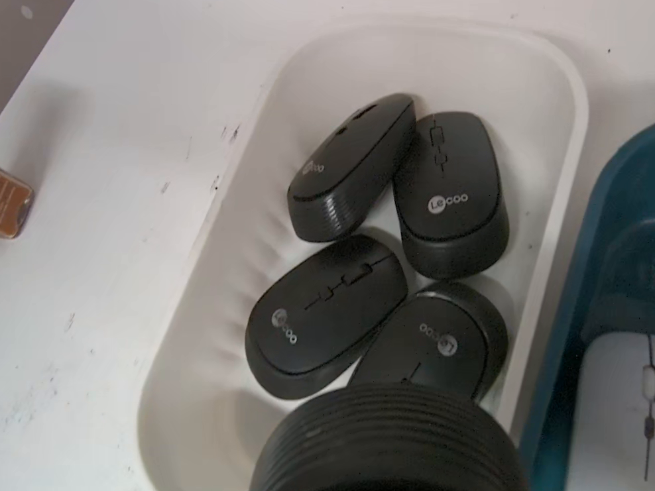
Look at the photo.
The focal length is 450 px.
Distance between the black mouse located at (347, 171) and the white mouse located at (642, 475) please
0.186 meters.
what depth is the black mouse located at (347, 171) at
0.231 meters.
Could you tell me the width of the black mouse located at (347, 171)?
0.042 meters.
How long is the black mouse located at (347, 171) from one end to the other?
0.096 meters.
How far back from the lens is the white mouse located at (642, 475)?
0.182 meters.
